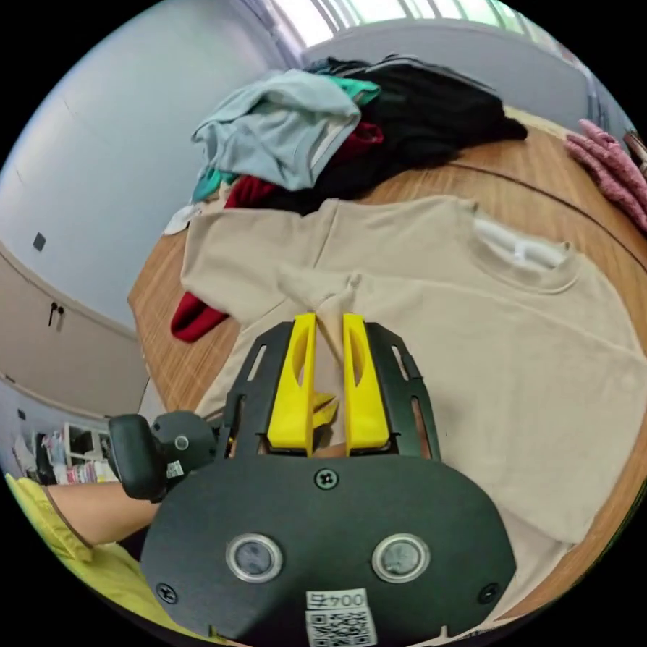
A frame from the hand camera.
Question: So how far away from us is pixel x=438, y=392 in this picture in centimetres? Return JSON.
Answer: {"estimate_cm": 20.7}

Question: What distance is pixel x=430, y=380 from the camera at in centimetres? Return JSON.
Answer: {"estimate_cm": 21.6}

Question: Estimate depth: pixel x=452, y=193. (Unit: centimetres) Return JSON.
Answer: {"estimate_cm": 32.3}

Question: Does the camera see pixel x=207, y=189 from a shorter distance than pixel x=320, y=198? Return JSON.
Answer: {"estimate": false}

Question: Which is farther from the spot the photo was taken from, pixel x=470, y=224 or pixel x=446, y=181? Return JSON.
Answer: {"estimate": "pixel x=446, y=181"}

